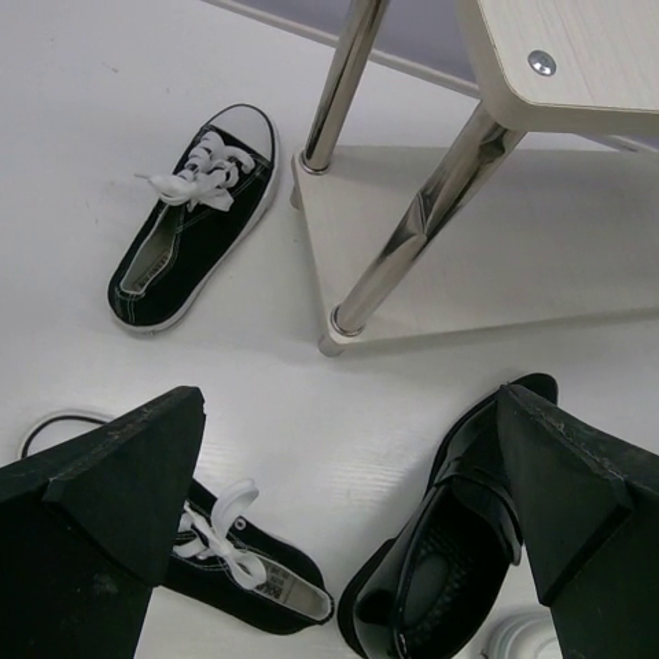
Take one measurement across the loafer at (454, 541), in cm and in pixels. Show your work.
Real span ≈ 8.4 cm
Opposite edges: (414, 515), (504, 574)
Span in pixels = √((504 − 414)² + (574 − 515)²) = 108 px
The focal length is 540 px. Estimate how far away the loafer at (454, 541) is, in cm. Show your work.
Depth = focal length × real span / span in pixels = 540 × 8.4 / 108 = 42.0 cm
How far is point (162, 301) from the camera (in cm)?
43.9
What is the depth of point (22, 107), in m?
0.498
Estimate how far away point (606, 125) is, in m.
0.219
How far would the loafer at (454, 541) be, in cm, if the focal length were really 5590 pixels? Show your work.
Depth = focal length × real span / span in pixels = 5590 × 8.4 / 108 = 434.8 cm
